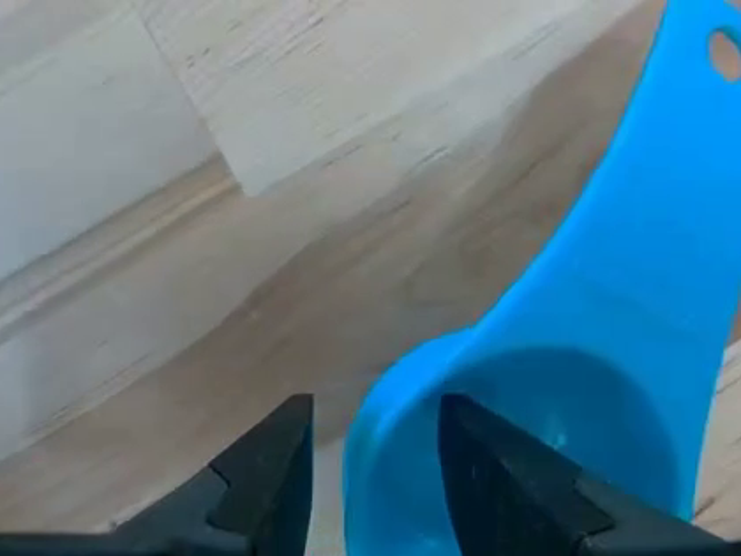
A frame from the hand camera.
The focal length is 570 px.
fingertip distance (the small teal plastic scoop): 4 cm.
